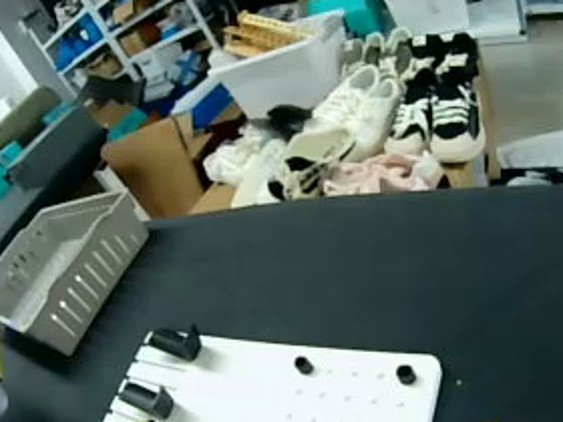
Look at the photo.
### What is the depth value of the point at (533, 256)? (Unit: centimetres)
About 29.2 cm.

### Tell me the distance from the viewpoint to the point at (226, 354). (Unit: centimetres)
About 35.2 cm.

### Is distance camera to the point at (379, 127) smaller than 60 cm? Write 1 for yes and 0 for no.
0

### Given the point at (362, 157) and the point at (185, 133), return the one farther from the camera.
The point at (185, 133).

### Which is at a greater distance from the camera, the point at (537, 372) or the point at (423, 195)?
The point at (423, 195).

